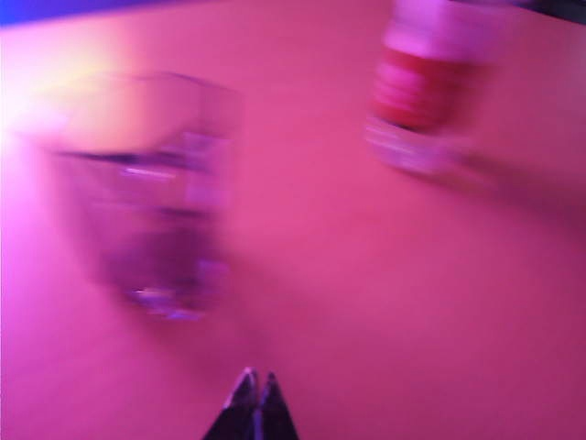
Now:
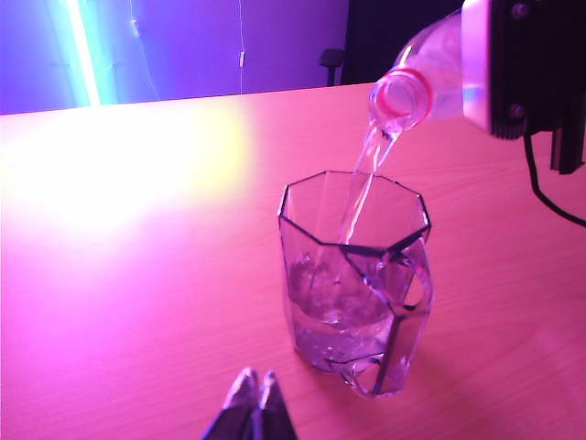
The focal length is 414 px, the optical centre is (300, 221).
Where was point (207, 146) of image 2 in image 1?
[22, 77]
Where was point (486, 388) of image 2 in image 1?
[323, 284]
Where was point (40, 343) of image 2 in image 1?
out of view
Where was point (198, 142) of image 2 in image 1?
[11, 75]
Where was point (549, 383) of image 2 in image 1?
[384, 267]
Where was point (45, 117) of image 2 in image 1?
out of view
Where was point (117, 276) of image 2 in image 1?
out of view
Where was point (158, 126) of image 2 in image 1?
out of view
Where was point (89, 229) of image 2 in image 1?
out of view
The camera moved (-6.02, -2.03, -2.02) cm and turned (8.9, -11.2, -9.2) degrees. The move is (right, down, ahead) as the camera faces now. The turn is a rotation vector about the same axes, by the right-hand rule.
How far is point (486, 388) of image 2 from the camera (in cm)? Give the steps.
Same point in image 1: (323, 284)
Lens distortion: small
With the camera's turn undone = (323, 284) rotated by (-8.9, 11.2, 9.2) degrees = (392, 365)
Disparity in x = 392 − 486 = -94 px
Pixels from centre = 392 − 300 = 92 px
Depth = (focal length × move right − pixels from centre × move ahead) / disparity = (414 × (-6.02) − 92 × (-2.02)) / (-94) = (-2492.28 − (-185.84)) / (-94) = -2306.44 / (-94) = 24.5 cm
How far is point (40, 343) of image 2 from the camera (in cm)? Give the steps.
Same point in image 1: out of view, so can't triangulate
Depth by eye ≈ 26.8 cm
